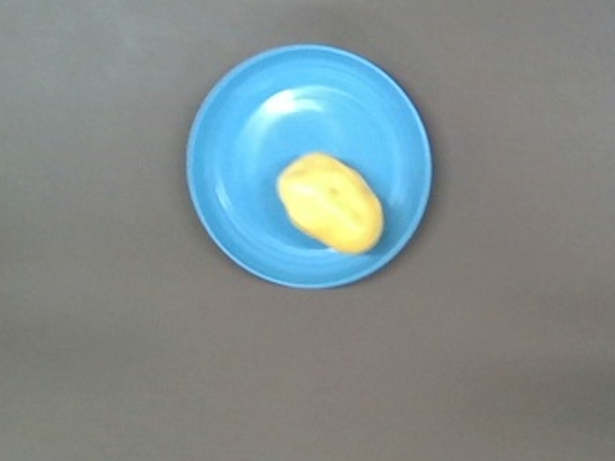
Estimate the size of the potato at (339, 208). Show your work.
Physical size ≈ 9.3 cm
Edge pixels: (283, 170), (380, 236)
Size in pixels = √((380 - 283)² + (236 - 170)²) = 117 px
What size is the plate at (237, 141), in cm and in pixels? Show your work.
Physical size ≈ 20.3 cm
Edge pixels: (187, 167), (433, 167)
Size in pixels = 433 - 187 = 246 px
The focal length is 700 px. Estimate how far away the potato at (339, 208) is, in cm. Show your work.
Depth = focal length · physical size / size in pixels = 700 · 9.3 / 117 = 55.6 cm
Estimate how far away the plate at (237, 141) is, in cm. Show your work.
Depth = focal length · physical size / size in pixels = 700 · 20.3 / 246 = 57.8 cm
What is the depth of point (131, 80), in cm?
58.9
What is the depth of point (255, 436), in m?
0.635
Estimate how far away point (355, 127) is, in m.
0.588
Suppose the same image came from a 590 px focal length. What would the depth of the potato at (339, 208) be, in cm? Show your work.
Depth = focal length · physical size / size in pixels = 590 · 9.3 / 117 = 46.9 cm
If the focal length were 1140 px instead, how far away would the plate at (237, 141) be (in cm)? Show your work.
Depth = focal length · physical size / size in pixels = 1140 · 20.3 / 246 = 94.1 cm
